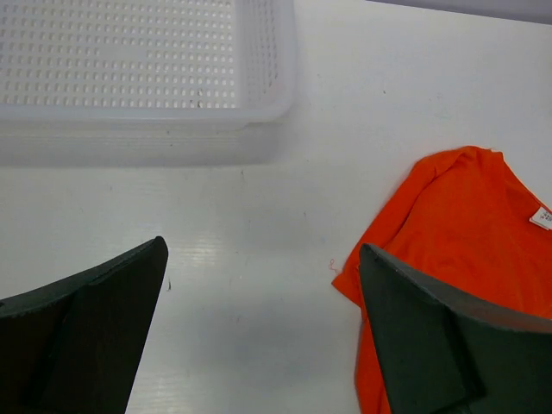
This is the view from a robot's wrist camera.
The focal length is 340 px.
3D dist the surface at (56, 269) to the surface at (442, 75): 54.0 cm.
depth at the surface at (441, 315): 7.7 cm.
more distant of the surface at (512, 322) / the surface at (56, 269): The surface at (56, 269).
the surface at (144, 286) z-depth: 12.6 cm.
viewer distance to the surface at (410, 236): 38.7 cm.
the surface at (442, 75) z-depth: 47.7 cm.
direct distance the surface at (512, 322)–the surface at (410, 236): 33.7 cm.
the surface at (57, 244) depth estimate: 33.5 cm.
